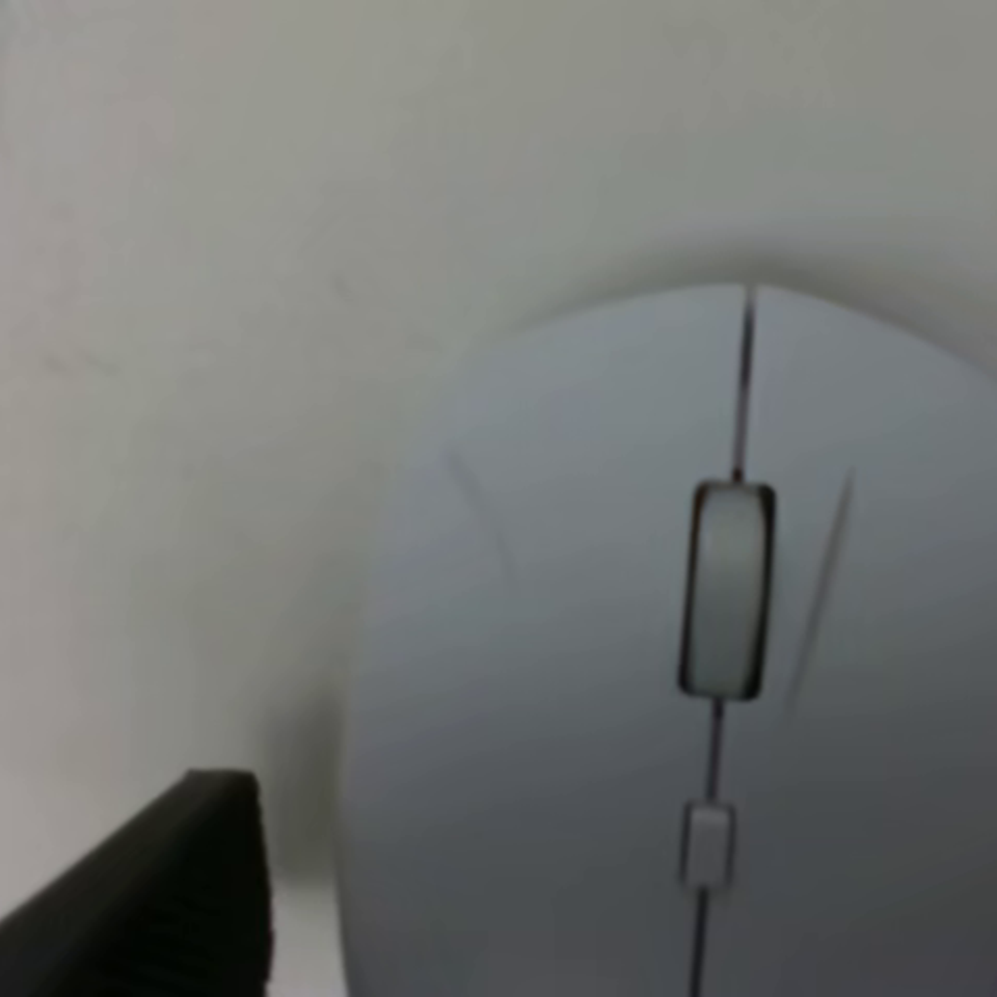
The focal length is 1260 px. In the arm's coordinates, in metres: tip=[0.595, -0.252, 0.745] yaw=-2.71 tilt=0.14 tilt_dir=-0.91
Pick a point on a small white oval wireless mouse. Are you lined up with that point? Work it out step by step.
Small white oval wireless mouse: pixel (715, 665)
Spot straight below the gripper: (652, 815)
Error right in the picture ≈ 0.004 m
Error up in the picture ≈ 0.022 m
Picture right, in the arm's axes = (cos(yaw), sin(yaw)) = (cos(-2.71), sin(-2.71)) = (-0.908, -0.418)
Picture up, in the arm's axes = (-sin(yaw), cos(yaw)) = (0.418, -0.908)
Move = error right × picture right + error up × picture up = 0.004 × (-0.908, -0.418) + 0.022 × (0.418, -0.908) = (0.006, -0.022) m
Goal = tip + move = (0.595, -0.252) + (0.006, -0.022) = (0.601, -0.274) m
Distance to move = √(0.006² + (-0.022)²) = 0.023 m
Lined up (within 0.02 m)? 0.023 ≥ 0.02, so no
